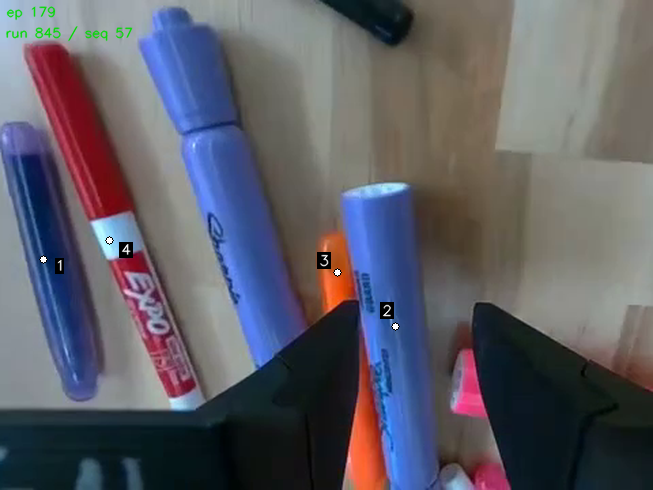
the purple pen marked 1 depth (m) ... 0.13
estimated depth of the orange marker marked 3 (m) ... 0.12
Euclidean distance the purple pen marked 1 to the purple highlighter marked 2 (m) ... 0.11
